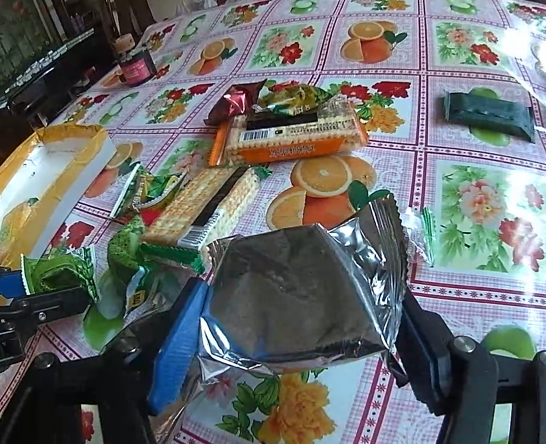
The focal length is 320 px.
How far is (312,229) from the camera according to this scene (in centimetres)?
11.8

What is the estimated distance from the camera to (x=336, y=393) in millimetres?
136

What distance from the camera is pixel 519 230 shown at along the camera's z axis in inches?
6.18

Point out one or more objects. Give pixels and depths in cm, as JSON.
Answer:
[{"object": "silver foil packet", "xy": [305, 293], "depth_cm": 10.4}]

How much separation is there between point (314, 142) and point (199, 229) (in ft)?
0.36

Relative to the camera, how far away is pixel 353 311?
0.10 m

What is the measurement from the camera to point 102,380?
6.4 centimetres

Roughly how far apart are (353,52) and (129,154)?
28.4 cm

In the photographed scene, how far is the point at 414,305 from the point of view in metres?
0.09

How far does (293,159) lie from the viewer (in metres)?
0.25

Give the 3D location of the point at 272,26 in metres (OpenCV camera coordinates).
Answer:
(-0.005, -0.288, 0.403)

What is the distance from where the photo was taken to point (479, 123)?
21.9 centimetres

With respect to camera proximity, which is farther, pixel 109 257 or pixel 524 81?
pixel 524 81

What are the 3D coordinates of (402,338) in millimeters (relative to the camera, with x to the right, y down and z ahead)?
(40, 38, 89)

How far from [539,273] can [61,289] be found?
0.939ft

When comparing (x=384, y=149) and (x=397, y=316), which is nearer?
(x=397, y=316)

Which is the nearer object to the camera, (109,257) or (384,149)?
(109,257)

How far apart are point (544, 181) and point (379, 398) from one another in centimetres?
19.7
